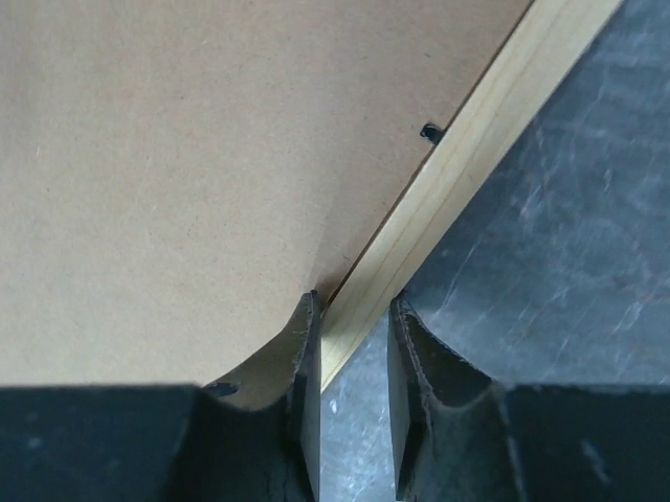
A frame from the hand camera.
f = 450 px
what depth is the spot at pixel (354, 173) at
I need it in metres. 0.136m.
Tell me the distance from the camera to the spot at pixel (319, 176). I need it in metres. Its depth is about 0.139m.
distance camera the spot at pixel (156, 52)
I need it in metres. Depth: 0.138m.
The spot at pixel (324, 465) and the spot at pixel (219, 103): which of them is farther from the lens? I'd go with the spot at pixel (324, 465).
